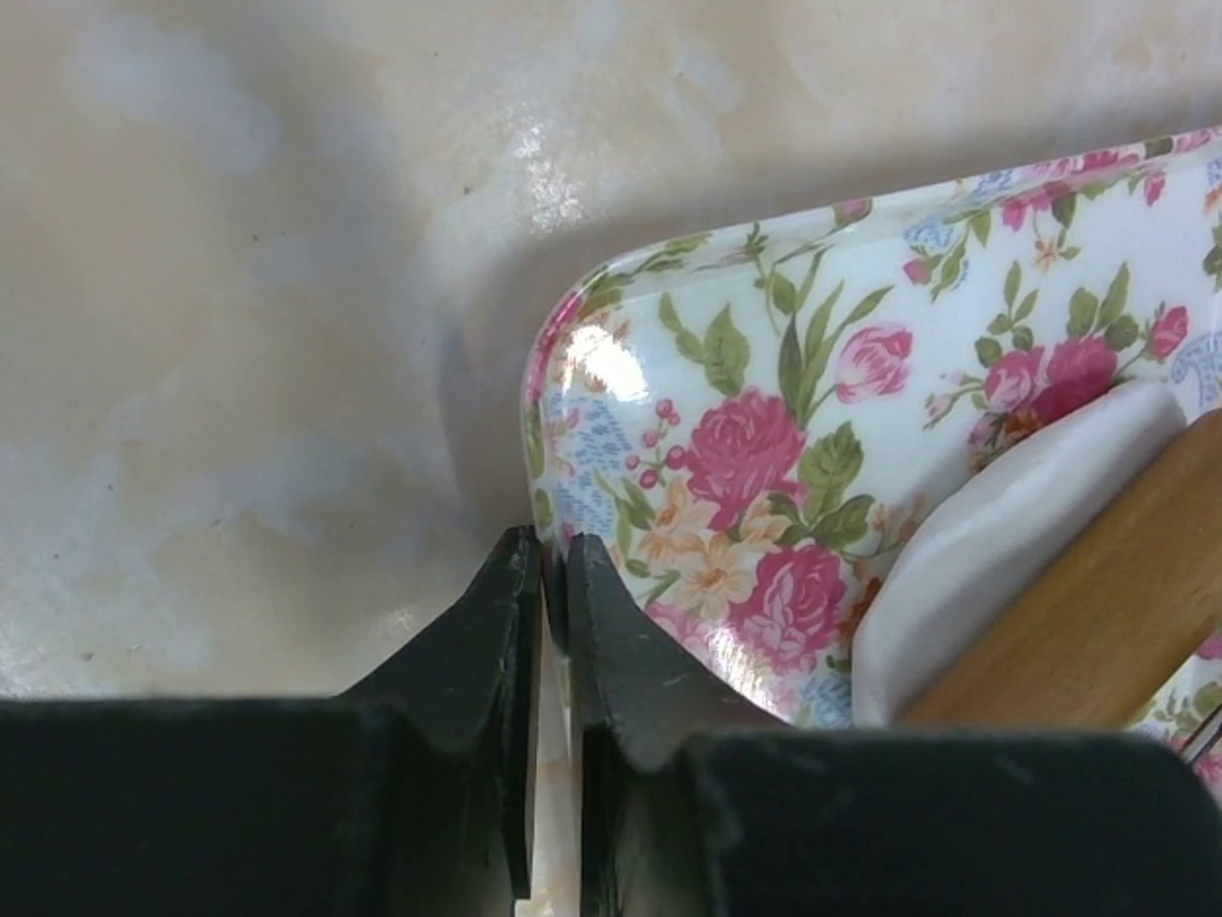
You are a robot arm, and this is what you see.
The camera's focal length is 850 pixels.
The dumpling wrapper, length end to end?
approx. 3.7 inches
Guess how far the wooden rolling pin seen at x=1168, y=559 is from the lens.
approx. 6.8 inches
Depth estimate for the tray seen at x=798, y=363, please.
approx. 6.3 inches
